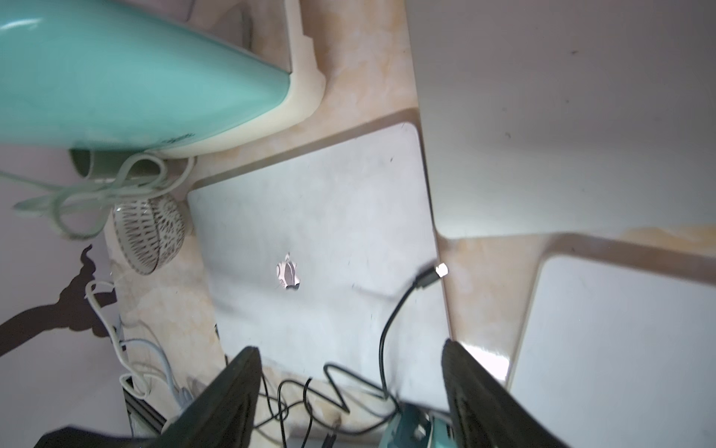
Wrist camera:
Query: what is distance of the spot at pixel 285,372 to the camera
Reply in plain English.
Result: Maybe 30.8 cm.
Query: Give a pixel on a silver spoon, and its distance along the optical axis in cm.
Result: This image doesn't seem to have a silver spoon in it.
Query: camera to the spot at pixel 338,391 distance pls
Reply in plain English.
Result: I'd say 26.8 cm.
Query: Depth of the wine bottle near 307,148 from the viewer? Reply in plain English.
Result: I don't see a wine bottle.
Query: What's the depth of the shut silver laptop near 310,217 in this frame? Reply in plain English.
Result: 23.3 cm from the camera.
